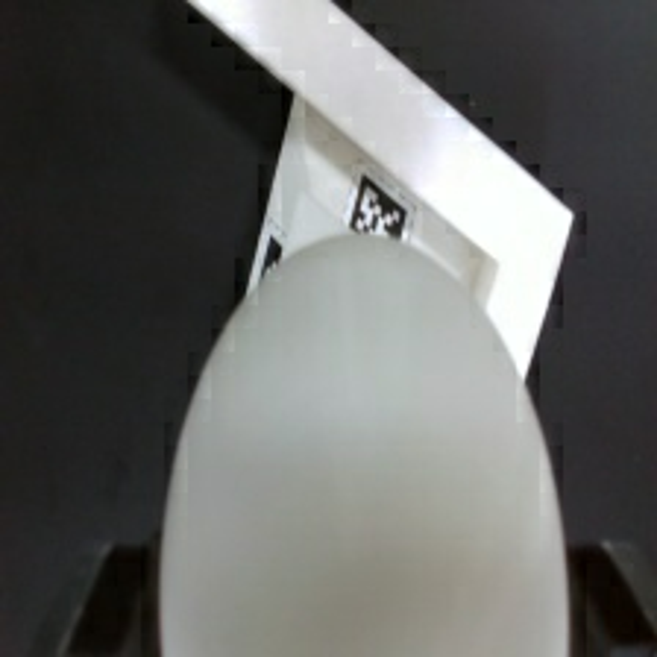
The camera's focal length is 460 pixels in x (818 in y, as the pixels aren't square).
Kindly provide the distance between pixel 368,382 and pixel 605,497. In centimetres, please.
~18.6 cm
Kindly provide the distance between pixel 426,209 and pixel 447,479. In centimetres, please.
~12.8 cm
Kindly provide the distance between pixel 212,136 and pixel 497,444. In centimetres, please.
~16.2 cm
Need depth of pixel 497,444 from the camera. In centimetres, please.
~6.5 cm
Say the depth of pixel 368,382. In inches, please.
~2.6 in
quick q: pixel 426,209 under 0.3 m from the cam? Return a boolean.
True
